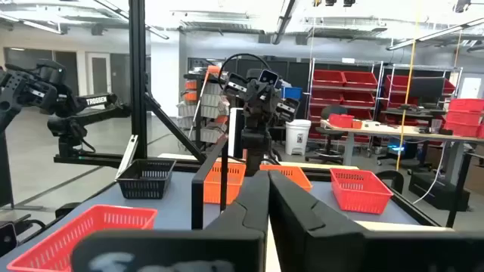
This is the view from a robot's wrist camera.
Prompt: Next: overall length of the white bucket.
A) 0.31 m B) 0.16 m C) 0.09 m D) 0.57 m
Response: D)

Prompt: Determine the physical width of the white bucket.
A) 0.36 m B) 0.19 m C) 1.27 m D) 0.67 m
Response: A)

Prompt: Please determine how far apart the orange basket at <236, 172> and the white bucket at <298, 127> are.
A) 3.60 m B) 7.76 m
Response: A)

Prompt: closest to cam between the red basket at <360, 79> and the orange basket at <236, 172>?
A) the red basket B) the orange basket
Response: B)

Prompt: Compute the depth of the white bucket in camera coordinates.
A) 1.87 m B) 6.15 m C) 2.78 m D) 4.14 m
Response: D)

